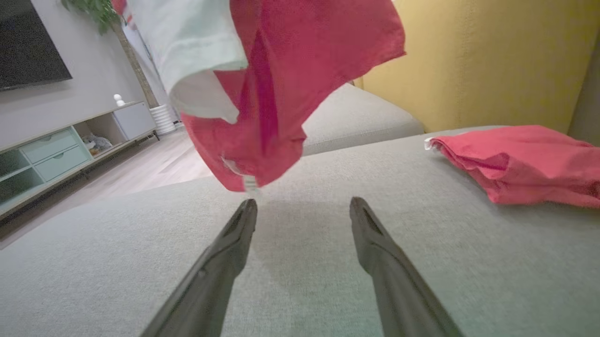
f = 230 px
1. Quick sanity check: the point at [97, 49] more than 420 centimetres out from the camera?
No.
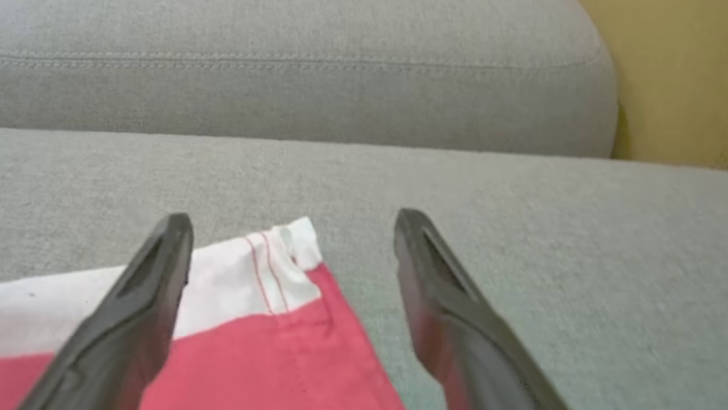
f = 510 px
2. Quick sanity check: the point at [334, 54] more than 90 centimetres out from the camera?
No.
